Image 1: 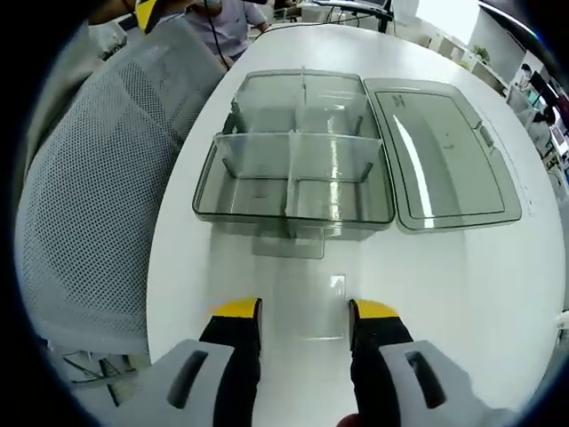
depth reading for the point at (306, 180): 15.3 centimeters
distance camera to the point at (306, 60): 24.7 centimeters
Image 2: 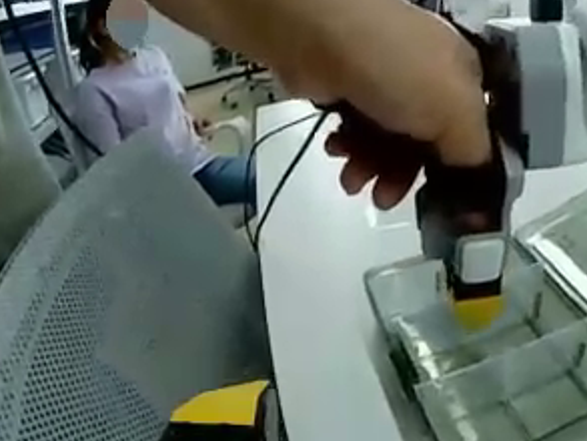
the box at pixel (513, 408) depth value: 21.6 centimeters
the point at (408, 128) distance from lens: 16.3 centimeters
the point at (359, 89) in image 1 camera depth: 14.5 centimeters
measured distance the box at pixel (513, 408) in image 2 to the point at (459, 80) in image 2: 19.8 centimeters
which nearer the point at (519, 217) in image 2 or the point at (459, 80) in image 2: The point at (459, 80) in image 2
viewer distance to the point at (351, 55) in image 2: 14.5 centimeters
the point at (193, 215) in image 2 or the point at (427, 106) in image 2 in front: The point at (427, 106) in image 2
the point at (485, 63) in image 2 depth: 16.8 centimeters
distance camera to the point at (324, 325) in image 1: 11.6 centimeters
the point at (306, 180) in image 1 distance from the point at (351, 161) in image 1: 4.3 centimeters
